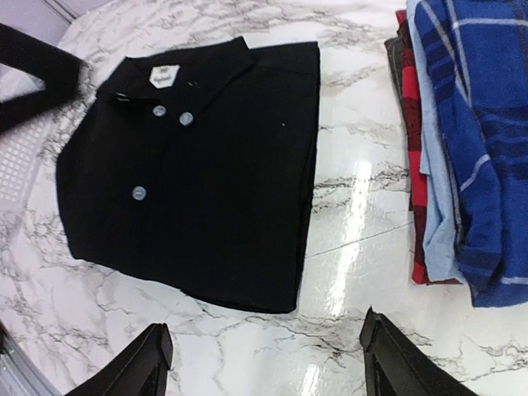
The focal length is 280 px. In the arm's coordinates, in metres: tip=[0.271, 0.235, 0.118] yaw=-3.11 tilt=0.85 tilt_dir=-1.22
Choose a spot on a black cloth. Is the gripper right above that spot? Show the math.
Black cloth: pixel (217, 231)
Going straight down, the gripper lands at: (308, 316)
Gap right in the image ~ -0.060 m
Gap up in the image ~ 0.062 m
Image right, in the arm's axes = (cos(yaw), sin(yaw)) = (cos(-3.11), sin(-3.11)) = (-1.000, -0.032)
Image up, in the arm's axes = (-sin(yaw), cos(yaw)) = (0.032, -1.000)
Move = gap right * image right + gap up * image up = -0.060 * (-1.000, -0.032) + 0.062 * (0.032, -1.000) = (0.062, -0.060) m
New position = tip + move = (0.271, 0.235) + (0.062, -0.060) = (0.333, 0.175) m
Length of the move = sqrt(0.062**2 + (-0.060)**2) = 0.086 m
Lined up (within 0.02 m)? 0.086 >= 0.02, so no
